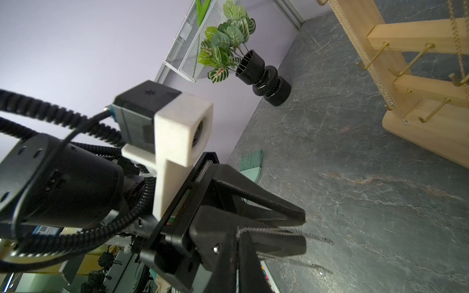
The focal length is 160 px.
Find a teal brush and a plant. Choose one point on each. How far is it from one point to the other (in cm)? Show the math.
Teal brush: at (251, 160), depth ≈ 57.5 cm
Plant: at (225, 37), depth ≈ 46.8 cm
Gap in the image plane ≈ 34.8 cm
Depth gap = 57.5 − 46.8 = 10.7 cm
Distance = √(gap in the image plane² + depth gap²) = √(34.8² + 10.7²) = 36.4 cm
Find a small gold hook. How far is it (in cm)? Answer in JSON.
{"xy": [385, 44], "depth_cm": 17.8}
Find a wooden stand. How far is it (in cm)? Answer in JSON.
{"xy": [425, 130], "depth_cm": 24.7}
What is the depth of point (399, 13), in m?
0.36
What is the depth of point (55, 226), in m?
0.11
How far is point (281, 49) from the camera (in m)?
0.73
